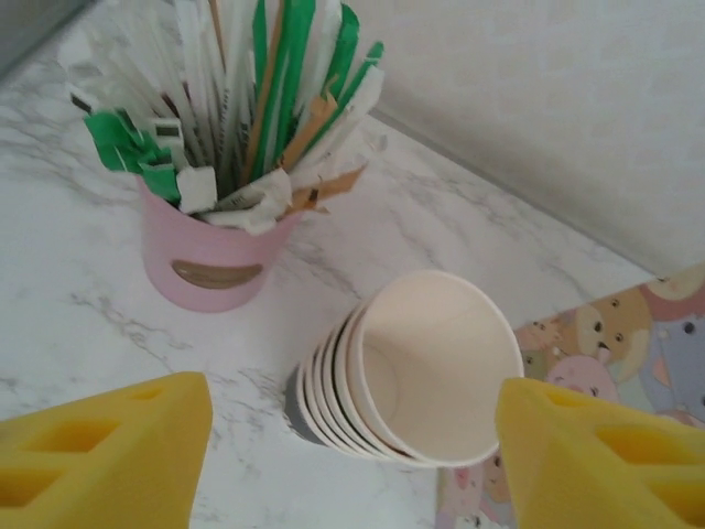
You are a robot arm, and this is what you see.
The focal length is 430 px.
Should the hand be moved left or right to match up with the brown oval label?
left
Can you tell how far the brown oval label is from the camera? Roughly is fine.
29 centimeters
